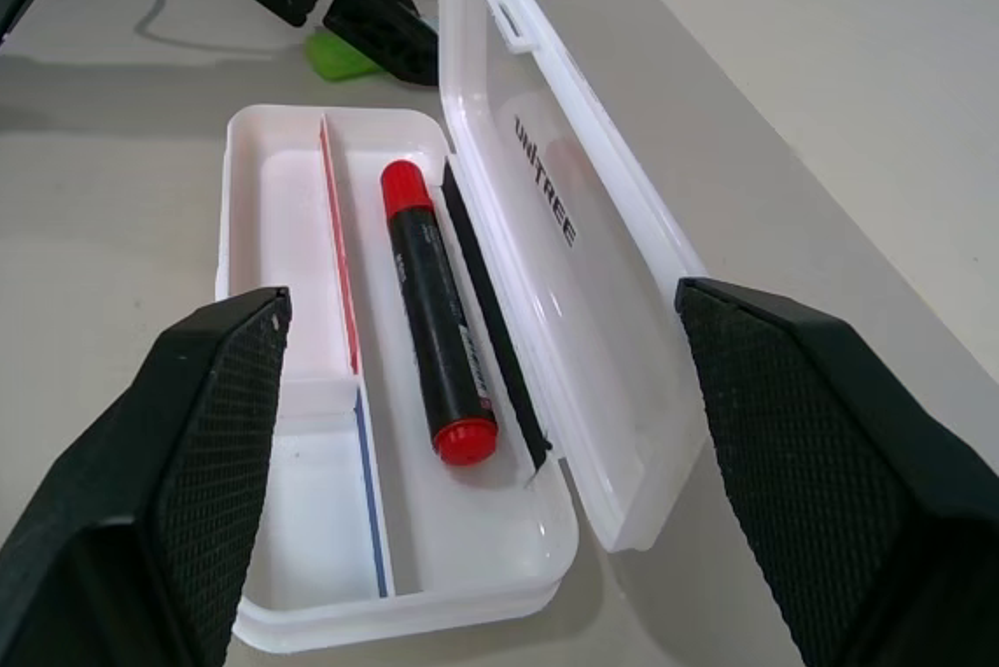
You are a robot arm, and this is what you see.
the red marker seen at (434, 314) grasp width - 0.7 inches
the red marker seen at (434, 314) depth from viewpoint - 8.4 inches
